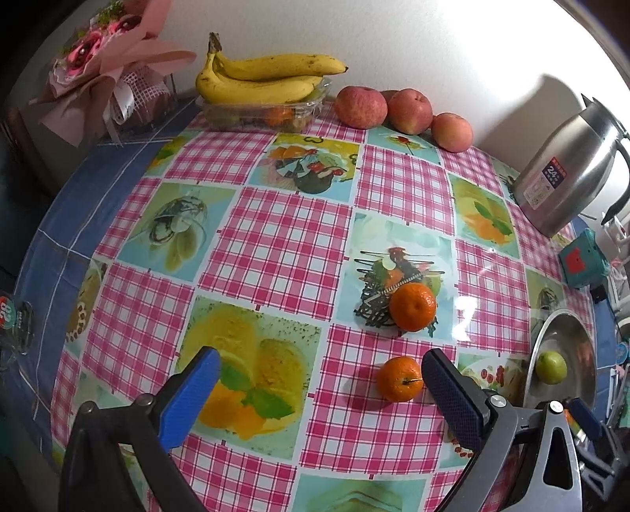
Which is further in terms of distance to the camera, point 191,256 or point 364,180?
point 364,180

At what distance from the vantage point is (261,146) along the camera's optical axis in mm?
276

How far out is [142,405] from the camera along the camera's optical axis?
0.189ft

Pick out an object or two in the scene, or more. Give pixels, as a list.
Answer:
- steel flask (567, 173)
- metal bowl (551, 327)

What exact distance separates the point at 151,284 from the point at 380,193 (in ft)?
0.852

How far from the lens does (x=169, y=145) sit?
27.7 cm

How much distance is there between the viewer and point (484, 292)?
0.218 meters

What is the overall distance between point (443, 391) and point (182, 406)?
10.2 cm

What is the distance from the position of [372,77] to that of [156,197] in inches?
14.73

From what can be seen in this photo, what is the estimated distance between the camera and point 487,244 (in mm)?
245

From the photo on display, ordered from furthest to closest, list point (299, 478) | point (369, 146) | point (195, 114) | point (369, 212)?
point (195, 114)
point (369, 146)
point (369, 212)
point (299, 478)

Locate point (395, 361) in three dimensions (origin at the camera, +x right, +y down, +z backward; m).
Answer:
(0.057, 0.063, -0.165)

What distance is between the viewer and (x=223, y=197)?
23.8 centimetres

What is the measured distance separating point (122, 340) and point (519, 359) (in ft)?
1.363

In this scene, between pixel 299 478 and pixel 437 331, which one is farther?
pixel 437 331

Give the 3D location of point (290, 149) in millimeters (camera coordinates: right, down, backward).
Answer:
(-36, -164, -277)

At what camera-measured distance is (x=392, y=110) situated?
29.6cm

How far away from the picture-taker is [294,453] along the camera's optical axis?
0.494ft
